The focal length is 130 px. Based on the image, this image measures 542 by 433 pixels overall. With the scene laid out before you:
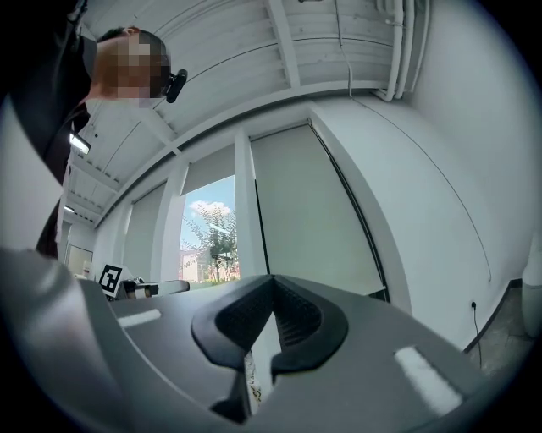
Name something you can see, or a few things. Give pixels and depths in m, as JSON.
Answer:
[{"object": "blind", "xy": [313, 211], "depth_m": 0.886}]

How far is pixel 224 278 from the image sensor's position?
892 millimetres

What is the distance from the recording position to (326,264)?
74.8 centimetres

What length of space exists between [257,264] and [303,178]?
0.733m

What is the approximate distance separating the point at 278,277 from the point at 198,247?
3.862ft

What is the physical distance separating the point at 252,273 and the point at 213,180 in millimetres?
967

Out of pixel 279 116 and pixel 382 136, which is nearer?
pixel 382 136

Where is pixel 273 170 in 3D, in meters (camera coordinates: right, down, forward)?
(-0.016, -0.390, 1.095)

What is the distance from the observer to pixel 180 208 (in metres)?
1.158

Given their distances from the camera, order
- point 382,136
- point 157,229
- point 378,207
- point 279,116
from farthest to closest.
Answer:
point 279,116 → point 157,229 → point 382,136 → point 378,207

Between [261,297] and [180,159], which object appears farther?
[180,159]

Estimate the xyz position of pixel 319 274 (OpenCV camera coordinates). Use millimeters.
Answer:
(275, 377, 736)

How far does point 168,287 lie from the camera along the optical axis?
179mm

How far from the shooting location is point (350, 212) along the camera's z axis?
82.4 cm

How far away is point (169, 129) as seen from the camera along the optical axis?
113.1 cm

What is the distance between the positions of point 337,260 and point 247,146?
1.250 meters

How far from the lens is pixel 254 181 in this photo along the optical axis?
1098 millimetres

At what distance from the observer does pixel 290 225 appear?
35.05 inches
